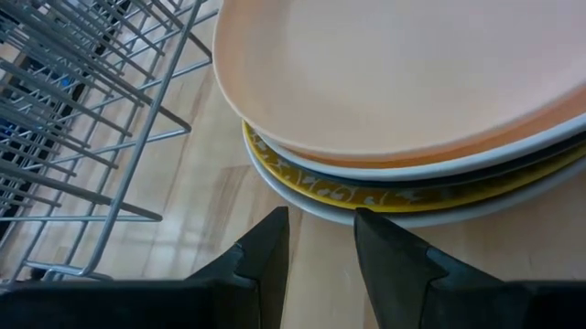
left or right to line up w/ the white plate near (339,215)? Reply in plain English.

For alignment with the white plate near (339,215), the direction of travel is right.

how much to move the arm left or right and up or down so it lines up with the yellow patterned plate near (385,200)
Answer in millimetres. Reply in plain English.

Getting the TCP in line with the yellow patterned plate near (385,200) takes 25 millimetres right and 3 millimetres up.

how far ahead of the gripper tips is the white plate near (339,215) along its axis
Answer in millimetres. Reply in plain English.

In the gripper's forward direction, the gap from the tips to the white plate near (339,215) measures 27 millimetres.

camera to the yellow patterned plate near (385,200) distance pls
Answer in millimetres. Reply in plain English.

The yellow patterned plate near (385,200) is at a depth of 117 millimetres.

